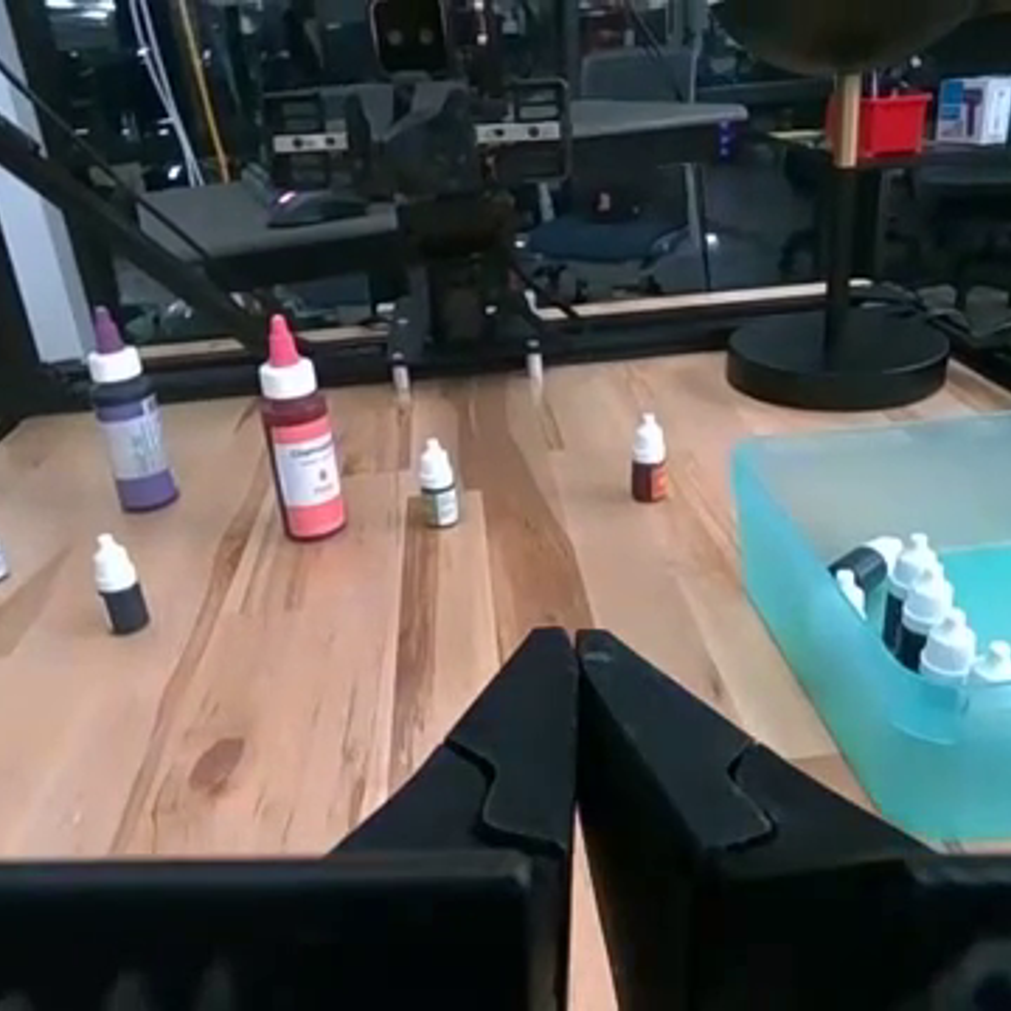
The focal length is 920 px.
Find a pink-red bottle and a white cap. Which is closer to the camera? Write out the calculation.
Pink-red bottle: pixel (293, 405), depth ≈ 47.5 cm
White cap: pixel (119, 577), depth ≈ 42.8 cm
Depths: 42.8 < 47.5
Closer to the camera: white cap
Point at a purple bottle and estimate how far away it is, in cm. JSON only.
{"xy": [124, 402], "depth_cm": 53.2}
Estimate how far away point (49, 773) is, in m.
0.349
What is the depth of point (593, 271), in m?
3.277
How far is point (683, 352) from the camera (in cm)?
74.9
